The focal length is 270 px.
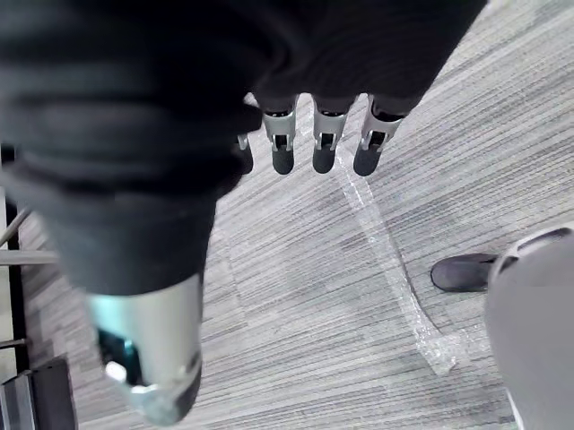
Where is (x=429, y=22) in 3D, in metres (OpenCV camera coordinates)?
(0.035, -0.048, 0.063)

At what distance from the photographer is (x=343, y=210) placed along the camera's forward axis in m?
0.61

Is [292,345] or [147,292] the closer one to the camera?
[147,292]

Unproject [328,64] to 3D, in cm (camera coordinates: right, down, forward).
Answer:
(1.3, -4.4, 7.4)

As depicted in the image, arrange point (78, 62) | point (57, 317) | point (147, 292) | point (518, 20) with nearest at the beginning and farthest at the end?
point (78, 62) < point (147, 292) < point (518, 20) < point (57, 317)

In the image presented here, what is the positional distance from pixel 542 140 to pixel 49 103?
2.129ft

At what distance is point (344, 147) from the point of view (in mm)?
620

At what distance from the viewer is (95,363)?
0.97 metres

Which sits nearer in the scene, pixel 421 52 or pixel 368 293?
pixel 421 52

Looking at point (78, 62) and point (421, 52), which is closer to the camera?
point (78, 62)

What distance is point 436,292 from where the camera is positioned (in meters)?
0.52

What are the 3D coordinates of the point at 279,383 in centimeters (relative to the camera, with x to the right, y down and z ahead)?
(0.0, 37.9, 64.6)

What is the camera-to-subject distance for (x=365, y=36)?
0.07m

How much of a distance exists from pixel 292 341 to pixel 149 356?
0.63 meters

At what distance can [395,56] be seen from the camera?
7.3 cm

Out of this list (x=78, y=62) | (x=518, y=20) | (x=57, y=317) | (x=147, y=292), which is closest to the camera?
(x=78, y=62)

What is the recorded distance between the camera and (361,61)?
0.07m

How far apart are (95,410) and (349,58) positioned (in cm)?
129.4

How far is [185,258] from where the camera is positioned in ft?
0.21

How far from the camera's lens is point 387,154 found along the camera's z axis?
22.64 inches

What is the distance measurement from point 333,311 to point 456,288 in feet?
0.80

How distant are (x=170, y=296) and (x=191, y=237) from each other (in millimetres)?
16

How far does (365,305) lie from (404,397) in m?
0.18
